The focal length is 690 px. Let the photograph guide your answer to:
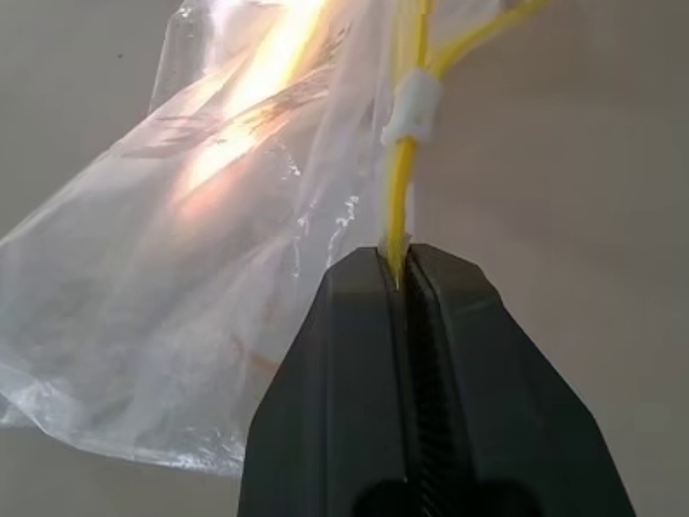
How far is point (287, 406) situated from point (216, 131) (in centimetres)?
16.3

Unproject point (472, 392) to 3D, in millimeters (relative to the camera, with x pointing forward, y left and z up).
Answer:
(67, -12, -13)

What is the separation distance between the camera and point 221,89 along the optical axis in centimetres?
23.5

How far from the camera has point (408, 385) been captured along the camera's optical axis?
0.07 metres

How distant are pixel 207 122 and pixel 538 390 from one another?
0.587 feet

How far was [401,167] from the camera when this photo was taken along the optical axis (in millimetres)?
101

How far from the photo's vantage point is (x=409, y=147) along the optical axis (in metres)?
0.10

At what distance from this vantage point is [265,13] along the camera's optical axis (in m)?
0.25

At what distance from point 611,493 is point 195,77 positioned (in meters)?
0.22

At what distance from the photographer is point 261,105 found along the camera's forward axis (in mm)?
218

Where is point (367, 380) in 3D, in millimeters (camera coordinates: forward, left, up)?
(69, -2, -12)

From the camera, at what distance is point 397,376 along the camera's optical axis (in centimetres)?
7.0

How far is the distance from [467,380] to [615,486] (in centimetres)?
1.6

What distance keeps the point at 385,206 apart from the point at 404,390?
0.119 ft

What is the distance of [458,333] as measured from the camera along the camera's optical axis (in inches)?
2.86

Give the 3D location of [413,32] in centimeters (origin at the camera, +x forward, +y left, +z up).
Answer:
(11.8, -1.2, 4.0)

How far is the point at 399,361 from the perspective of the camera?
72 mm
